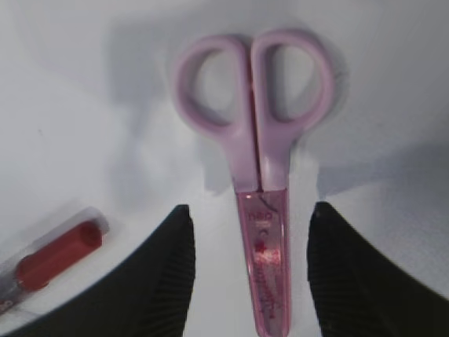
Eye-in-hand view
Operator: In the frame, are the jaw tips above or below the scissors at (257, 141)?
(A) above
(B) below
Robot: B
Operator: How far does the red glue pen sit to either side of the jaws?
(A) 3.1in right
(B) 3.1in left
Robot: B
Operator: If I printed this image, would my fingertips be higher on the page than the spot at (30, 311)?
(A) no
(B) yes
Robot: B
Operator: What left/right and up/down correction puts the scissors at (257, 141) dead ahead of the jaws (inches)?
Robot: 0.1in right; 0.6in up
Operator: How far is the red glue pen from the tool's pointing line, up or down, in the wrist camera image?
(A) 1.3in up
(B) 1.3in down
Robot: B
